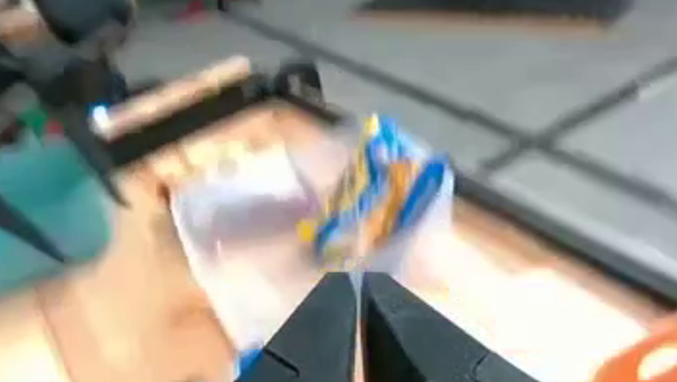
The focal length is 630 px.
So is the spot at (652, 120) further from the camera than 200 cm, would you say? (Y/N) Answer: N
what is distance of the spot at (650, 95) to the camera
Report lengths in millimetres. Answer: about 1818 mm
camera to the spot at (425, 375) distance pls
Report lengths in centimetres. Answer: about 7.1 cm
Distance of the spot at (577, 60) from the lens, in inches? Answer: about 78.9 in
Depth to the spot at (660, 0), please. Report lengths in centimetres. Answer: about 220.5 cm
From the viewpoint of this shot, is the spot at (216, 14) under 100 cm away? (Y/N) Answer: N
